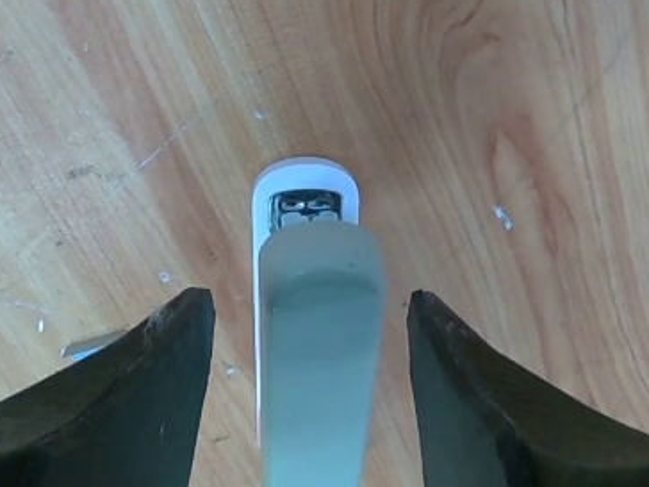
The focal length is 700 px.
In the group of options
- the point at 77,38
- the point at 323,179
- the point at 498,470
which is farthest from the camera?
the point at 323,179

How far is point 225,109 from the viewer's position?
0.610 ft

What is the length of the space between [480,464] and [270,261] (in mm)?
82

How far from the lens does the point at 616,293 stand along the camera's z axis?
0.751 feet

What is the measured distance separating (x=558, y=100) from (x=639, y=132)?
29mm

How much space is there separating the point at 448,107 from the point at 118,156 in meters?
0.092

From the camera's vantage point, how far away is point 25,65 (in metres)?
0.175

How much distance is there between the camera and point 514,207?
0.210m

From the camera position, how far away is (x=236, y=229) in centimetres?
20.2

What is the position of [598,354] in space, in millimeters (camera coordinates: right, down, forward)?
(95, 38, 240)

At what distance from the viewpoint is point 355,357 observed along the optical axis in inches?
6.46

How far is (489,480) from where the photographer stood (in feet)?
0.244

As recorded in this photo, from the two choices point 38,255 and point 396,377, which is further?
point 396,377

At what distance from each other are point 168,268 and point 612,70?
14.0 centimetres

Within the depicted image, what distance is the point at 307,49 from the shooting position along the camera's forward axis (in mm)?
181

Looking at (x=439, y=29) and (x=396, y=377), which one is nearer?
(x=439, y=29)

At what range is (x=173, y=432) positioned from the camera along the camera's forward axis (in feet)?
0.383

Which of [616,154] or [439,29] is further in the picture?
[616,154]

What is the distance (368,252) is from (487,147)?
66 millimetres

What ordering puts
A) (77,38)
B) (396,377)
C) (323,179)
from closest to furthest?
1. (77,38)
2. (323,179)
3. (396,377)

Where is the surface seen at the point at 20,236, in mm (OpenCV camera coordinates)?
(-85, -2, 196)

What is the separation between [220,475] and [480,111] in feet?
0.496

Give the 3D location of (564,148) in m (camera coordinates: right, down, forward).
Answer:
(0.071, -0.028, 0.203)
